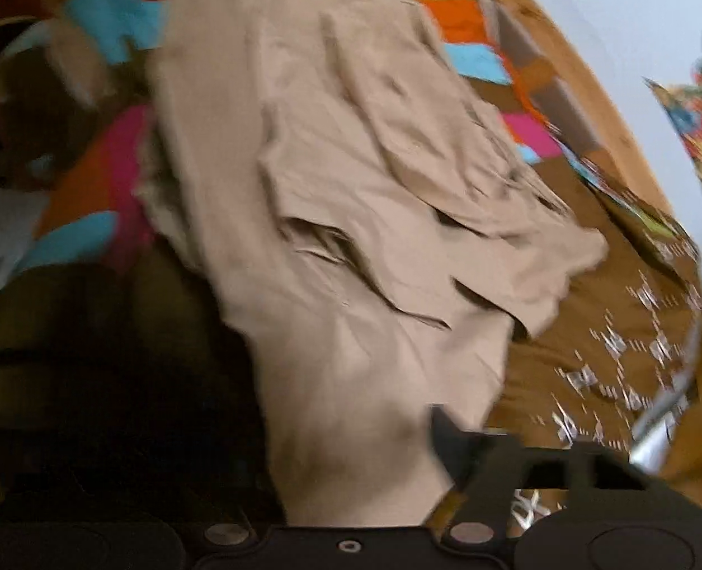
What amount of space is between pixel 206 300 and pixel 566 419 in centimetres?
26.5

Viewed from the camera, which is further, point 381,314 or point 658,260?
point 658,260

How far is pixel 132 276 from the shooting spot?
165 millimetres

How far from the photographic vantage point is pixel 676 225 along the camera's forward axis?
513 mm

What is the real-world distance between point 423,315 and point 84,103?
22.4 cm

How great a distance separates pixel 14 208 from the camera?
0.495 ft

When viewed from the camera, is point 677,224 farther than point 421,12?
Yes

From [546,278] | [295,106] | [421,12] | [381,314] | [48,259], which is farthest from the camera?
[421,12]

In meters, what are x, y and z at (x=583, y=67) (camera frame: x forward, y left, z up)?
(0.560, -0.393, 0.381)

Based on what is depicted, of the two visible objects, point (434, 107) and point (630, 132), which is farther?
point (630, 132)

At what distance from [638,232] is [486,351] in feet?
1.32

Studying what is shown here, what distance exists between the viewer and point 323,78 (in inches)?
14.05

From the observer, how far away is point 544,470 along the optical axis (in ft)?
0.25

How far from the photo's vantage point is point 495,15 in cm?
62.0

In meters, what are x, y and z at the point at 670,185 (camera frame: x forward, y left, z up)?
(0.572, -0.573, 0.192)

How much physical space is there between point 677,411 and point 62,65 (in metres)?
0.65

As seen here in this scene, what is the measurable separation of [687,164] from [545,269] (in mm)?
495

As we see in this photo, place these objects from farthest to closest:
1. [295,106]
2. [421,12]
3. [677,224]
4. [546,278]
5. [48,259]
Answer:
1. [677,224]
2. [421,12]
3. [546,278]
4. [295,106]
5. [48,259]

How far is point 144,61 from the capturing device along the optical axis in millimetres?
197

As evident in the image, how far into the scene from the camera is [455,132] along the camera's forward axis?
0.38m

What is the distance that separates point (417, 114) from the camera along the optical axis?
1.195ft

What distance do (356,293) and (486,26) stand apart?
2.095 ft

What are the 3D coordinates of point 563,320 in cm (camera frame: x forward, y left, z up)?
(36.9, -20.8, -3.2)
